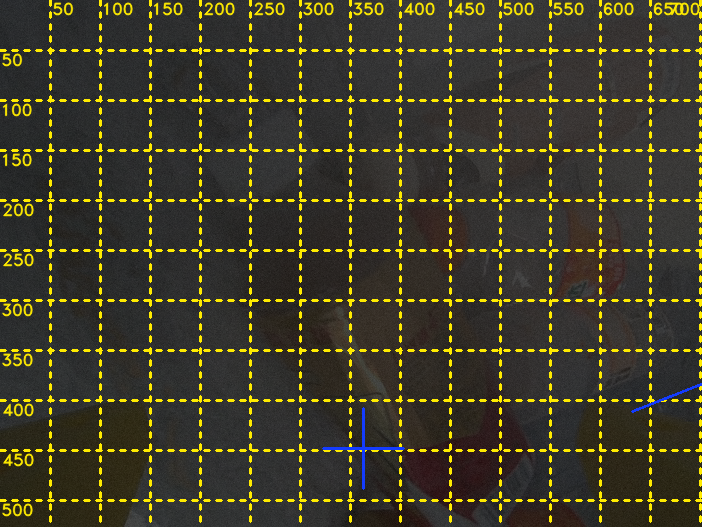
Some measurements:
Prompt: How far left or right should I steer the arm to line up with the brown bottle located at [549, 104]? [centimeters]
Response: 8 centimetres right

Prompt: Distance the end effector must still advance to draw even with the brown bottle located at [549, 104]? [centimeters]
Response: 12 centimetres

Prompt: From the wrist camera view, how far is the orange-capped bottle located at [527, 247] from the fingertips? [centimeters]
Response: 14 centimetres

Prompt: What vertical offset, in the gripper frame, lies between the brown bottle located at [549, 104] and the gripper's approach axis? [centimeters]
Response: 6 centimetres up

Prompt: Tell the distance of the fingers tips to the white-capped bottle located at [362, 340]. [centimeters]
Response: 3 centimetres

